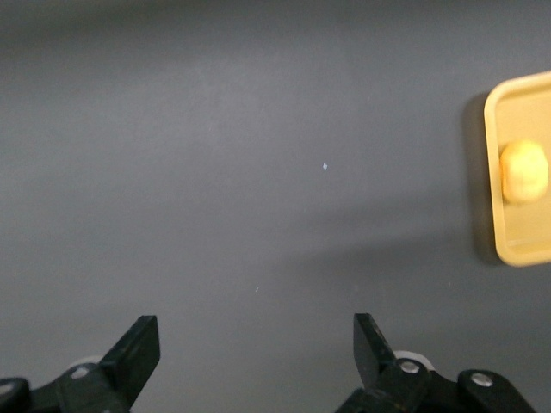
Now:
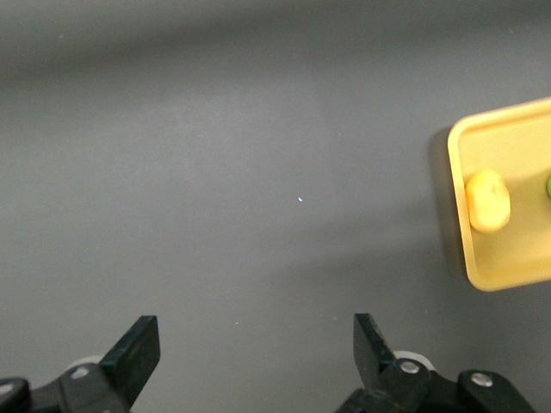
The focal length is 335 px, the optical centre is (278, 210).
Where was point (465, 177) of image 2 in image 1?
[500, 146]
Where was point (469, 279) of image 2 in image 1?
[499, 254]
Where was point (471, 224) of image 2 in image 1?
[504, 196]
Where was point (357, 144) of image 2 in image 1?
[387, 110]
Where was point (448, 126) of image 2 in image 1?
[486, 91]
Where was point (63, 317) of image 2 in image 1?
[86, 278]
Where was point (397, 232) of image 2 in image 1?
[424, 203]
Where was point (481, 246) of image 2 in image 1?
[513, 219]
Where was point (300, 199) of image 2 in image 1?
[325, 165]
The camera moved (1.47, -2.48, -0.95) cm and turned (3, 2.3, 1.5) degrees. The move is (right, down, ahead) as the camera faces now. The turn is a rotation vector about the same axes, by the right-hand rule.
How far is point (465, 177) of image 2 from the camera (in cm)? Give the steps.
Same point in image 1: (500, 146)
Lens distortion: small
Without the rotation = (500, 146) rotated by (-3, -2.3, -1.5) degrees = (478, 160)
Shift in y = 160 - 177 = -17 px
Pixels from centre = 160 - 210 = -50 px
Depth = (focal length * move down - pixels from centre * move ahead) / shift = (335 * (-2.48) - (-50) * (-0.95)) / (-17) = (-830.8 - 47.5) / (-17) = -878.3 / (-17) = 51.7 cm
